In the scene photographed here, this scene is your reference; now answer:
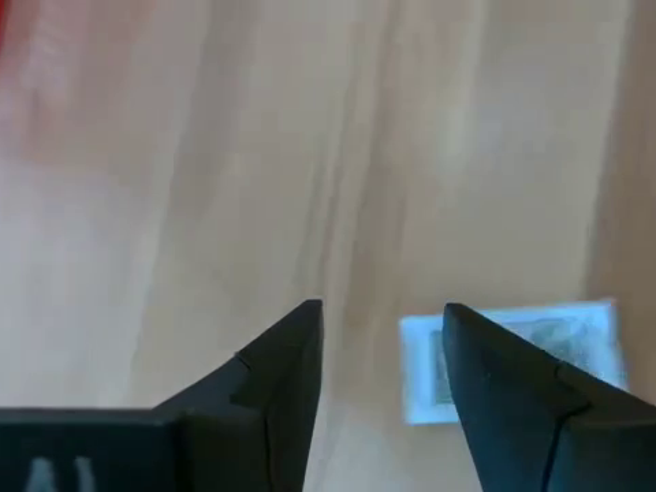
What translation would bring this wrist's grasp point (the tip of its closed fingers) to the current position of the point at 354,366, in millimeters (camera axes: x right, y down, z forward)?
(-8, 14, 16)

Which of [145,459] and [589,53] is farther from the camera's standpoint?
[589,53]

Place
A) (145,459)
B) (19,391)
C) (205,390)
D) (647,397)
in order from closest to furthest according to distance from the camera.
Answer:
(145,459) → (205,390) → (647,397) → (19,391)

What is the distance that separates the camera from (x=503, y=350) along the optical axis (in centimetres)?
7.7

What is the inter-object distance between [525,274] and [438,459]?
0.187ft

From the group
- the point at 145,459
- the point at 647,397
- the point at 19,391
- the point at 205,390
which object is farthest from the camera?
the point at 19,391

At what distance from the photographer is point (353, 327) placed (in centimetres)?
12.7

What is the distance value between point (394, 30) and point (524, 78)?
43 mm

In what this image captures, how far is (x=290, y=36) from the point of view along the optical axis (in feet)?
0.471

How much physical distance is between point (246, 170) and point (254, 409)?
0.308 feet

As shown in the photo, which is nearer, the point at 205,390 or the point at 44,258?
the point at 205,390

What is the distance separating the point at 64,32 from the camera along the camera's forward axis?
0.152 m

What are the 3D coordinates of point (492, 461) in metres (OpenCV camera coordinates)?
(0.030, 0.039, 0.078)

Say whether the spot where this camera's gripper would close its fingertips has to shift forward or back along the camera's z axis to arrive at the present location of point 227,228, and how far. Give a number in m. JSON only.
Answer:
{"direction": "forward", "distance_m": 0.029}

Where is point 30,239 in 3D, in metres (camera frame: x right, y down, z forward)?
(-0.095, -0.002, 0.146)

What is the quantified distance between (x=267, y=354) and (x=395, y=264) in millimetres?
62

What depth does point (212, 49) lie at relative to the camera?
0.479 feet

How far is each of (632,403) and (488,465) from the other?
0.100ft

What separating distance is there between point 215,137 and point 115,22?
5.4cm

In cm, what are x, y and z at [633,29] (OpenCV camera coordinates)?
(9.3, -6.6, 13.0)

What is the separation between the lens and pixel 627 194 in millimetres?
123

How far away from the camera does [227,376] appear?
68 mm

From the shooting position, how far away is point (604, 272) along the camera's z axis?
12.0cm

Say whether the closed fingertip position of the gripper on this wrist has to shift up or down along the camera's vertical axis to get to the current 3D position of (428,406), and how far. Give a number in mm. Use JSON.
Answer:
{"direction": "down", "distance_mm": 24}

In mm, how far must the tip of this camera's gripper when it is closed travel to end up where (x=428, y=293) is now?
22

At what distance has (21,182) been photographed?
0.148 m
